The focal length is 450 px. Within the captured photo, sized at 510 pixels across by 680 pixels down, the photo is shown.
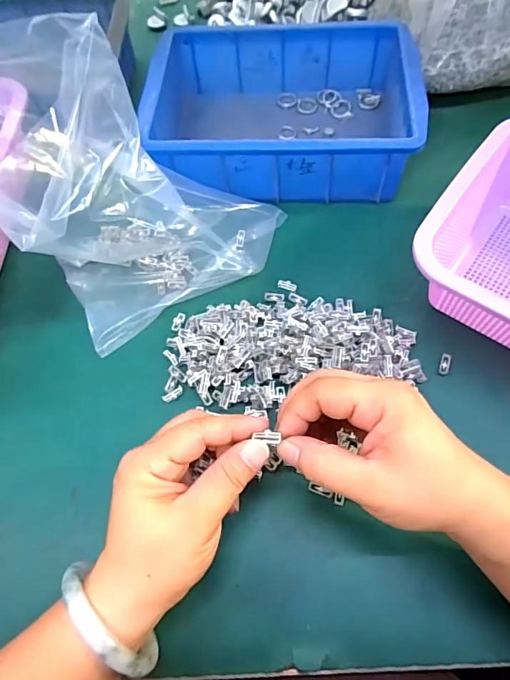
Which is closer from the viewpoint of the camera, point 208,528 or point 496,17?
point 208,528

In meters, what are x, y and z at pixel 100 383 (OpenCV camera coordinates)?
(-0.122, 0.034, 0.353)

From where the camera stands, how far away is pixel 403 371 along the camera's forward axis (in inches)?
13.26

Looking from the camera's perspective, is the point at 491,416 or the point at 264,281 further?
the point at 264,281

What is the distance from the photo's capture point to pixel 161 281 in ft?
1.276

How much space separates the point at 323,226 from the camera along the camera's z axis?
41.4 centimetres

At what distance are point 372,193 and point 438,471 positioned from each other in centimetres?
27.8

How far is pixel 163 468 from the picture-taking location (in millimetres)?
233

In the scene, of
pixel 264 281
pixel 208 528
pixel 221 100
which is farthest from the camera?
pixel 221 100

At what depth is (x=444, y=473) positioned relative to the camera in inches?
8.48

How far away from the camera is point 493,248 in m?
0.390

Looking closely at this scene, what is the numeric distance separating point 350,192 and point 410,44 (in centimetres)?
14.8

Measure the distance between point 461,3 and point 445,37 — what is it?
32 mm

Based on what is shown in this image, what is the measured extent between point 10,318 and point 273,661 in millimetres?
329

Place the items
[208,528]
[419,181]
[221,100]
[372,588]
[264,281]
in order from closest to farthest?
[208,528], [372,588], [264,281], [419,181], [221,100]

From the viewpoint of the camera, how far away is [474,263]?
0.382 meters

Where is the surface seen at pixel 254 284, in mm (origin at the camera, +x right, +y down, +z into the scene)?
(0, -48, 385)

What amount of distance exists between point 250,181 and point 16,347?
24.9 cm

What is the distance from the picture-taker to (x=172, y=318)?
14.74 inches

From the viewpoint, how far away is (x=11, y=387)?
13.99 inches

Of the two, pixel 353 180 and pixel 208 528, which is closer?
pixel 208 528

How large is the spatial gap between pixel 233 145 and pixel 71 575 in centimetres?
33.0

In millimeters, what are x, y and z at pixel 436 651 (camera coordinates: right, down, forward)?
(107, 184, 263)
